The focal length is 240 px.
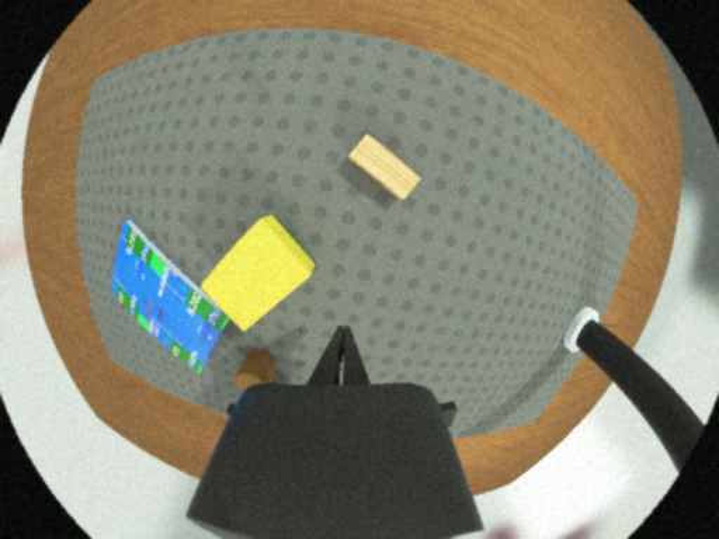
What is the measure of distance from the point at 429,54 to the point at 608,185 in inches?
14.07

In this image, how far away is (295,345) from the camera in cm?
28.0

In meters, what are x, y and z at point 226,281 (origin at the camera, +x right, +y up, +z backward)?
(-0.131, -0.012, -0.209)

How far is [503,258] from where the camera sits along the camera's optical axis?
0.252m

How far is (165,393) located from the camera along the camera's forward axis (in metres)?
1.340

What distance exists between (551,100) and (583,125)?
32.4 cm

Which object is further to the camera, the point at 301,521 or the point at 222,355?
the point at 222,355

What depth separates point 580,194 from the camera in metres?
0.223

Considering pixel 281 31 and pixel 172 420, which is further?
pixel 172 420

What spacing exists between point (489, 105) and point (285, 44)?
9.15 inches

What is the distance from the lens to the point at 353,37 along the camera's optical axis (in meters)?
0.162

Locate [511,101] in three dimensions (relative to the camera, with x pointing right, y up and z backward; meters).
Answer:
(0.179, 0.197, -0.186)

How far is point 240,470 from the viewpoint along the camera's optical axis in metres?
0.040

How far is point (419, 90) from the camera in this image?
187 millimetres

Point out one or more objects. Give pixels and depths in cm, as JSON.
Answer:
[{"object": "cylinder", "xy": [256, 369], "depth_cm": 24.4}, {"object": "book", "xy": [166, 299], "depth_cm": 24.0}, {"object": "sponge", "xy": [259, 271], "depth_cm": 20.7}, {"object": "block", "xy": [384, 167], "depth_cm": 19.4}]

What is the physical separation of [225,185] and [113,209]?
222 millimetres

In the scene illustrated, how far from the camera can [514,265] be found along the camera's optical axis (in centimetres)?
25.6

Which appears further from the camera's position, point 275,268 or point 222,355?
point 222,355
